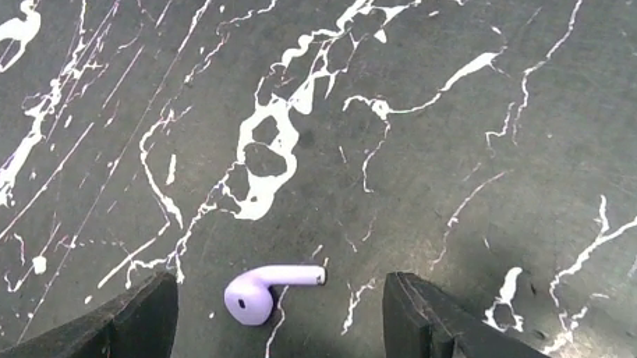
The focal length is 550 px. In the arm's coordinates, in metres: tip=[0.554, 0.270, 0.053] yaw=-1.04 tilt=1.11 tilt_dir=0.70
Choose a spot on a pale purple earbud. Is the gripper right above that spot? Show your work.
Pale purple earbud: pixel (247, 294)
Spot straight below the gripper: (310, 289)
Gap right in the image ≈ -0.019 m
Gap up in the image ≈ -0.002 m
Image right, in the arm's axes = (cos(yaw), sin(yaw)) = (cos(-1.04), sin(-1.04)) = (0.506, -0.862)
Image up, in the arm's axes = (-sin(yaw), cos(yaw)) = (0.862, 0.506)
Move = gap right × image right + gap up × image up = -0.019 × (0.506, -0.862) + (-0.002) × (0.862, 0.506) = (-0.011, 0.015) m
New position = tip + move = (0.554, 0.270) + (-0.011, 0.015) = (0.543, 0.285) m
Distance to move = √((-0.011)² + 0.015²) = 0.019 m
Lined up (within 0.02 m)? 0.019 < 0.02, so yes
